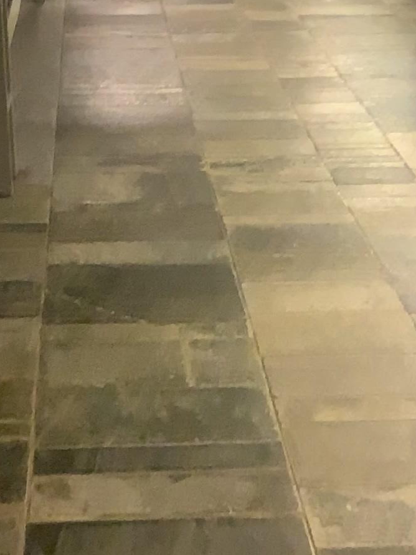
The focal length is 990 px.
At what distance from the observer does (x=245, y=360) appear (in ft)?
8.59

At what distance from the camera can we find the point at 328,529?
2.08m

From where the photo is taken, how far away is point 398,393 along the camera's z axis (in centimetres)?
253

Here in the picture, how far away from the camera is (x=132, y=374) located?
254 centimetres

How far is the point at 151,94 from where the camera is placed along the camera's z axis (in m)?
4.45

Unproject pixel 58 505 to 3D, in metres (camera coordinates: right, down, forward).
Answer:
(-0.32, 0.48, 2.10)

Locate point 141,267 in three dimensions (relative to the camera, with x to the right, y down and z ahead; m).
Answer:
(-0.20, -0.03, 3.03)

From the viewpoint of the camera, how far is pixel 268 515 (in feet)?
6.92

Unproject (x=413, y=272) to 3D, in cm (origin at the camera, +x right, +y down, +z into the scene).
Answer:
(63, -2, 310)

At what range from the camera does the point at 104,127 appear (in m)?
4.08

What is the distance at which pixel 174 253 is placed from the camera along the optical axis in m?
3.12

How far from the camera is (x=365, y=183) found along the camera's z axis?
3.67 meters
